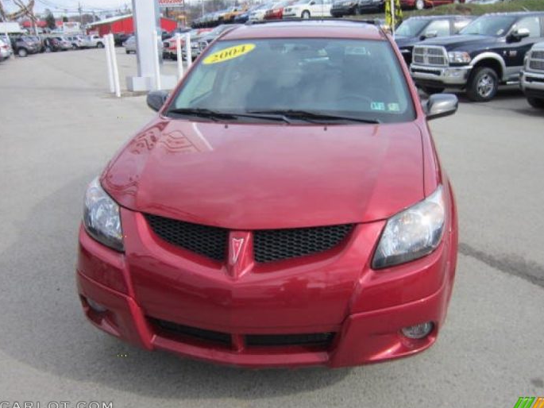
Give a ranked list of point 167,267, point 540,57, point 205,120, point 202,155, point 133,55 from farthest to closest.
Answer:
1. point 133,55
2. point 540,57
3. point 205,120
4. point 202,155
5. point 167,267

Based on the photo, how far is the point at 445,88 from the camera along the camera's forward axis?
528 inches

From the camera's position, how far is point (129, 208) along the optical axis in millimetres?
2534

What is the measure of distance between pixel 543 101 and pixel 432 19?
19.3 ft

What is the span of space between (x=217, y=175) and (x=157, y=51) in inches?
529

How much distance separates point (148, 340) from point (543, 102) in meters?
11.3

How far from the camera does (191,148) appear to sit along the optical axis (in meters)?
2.97

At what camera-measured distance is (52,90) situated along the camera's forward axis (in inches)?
629

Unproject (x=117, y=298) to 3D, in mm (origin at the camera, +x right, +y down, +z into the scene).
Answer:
(-703, 429, 2450)

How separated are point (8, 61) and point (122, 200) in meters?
39.4

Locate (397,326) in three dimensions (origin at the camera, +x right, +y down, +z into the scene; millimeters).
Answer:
(548, 535, 2334)

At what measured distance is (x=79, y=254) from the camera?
265 cm

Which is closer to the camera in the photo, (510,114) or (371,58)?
(371,58)

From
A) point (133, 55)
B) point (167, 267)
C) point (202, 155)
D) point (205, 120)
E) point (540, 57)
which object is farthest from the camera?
point (133, 55)

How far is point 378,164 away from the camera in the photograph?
2.70 metres

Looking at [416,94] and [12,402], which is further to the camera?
[416,94]

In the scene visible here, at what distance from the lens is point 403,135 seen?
3.08 metres

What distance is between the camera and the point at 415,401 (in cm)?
259

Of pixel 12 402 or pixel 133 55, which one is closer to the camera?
pixel 12 402

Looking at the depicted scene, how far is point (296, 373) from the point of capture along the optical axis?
2.78m

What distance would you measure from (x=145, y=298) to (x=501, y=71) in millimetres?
12414

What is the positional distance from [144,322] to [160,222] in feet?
1.51

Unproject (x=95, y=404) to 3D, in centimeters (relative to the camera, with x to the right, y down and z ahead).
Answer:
(-85, 96, 259)
